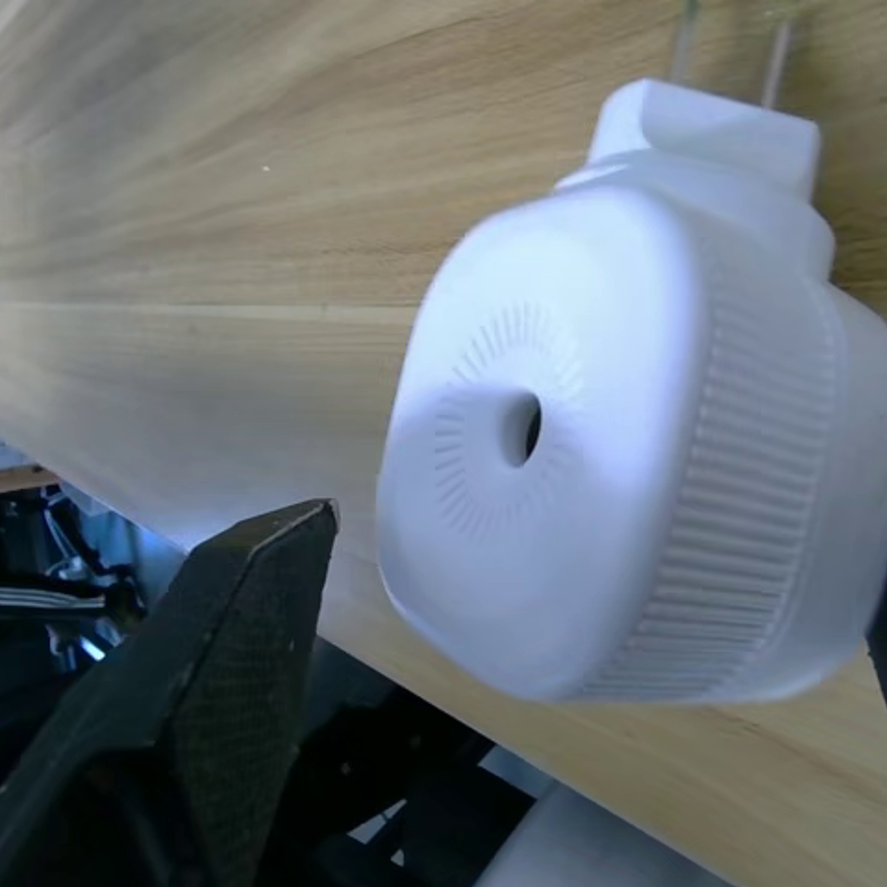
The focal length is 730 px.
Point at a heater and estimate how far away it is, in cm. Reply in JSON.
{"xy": [671, 463], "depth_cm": 7.1}
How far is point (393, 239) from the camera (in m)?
0.184
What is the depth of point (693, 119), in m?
0.096
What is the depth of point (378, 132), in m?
0.184
